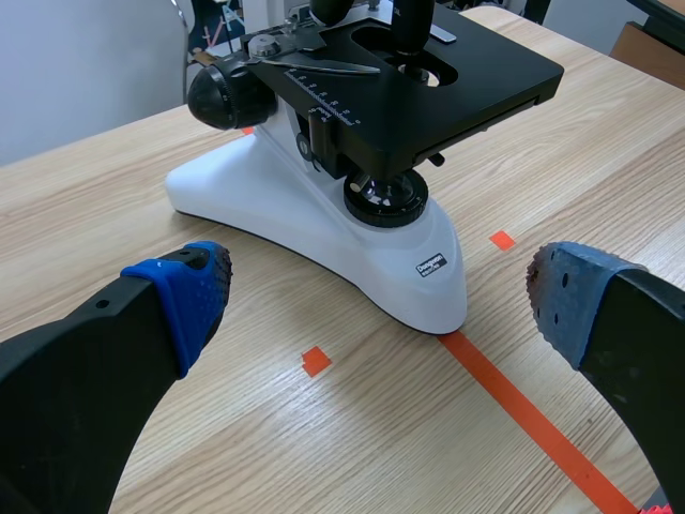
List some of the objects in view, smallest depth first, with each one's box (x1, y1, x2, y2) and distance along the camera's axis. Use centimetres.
- white microscope: [166, 0, 563, 334], 21.1 cm
- orange tape: [439, 332, 638, 514], 28.2 cm
- orange tape: [302, 346, 332, 377], 32.1 cm
- orange tape: [489, 230, 516, 251], 40.2 cm

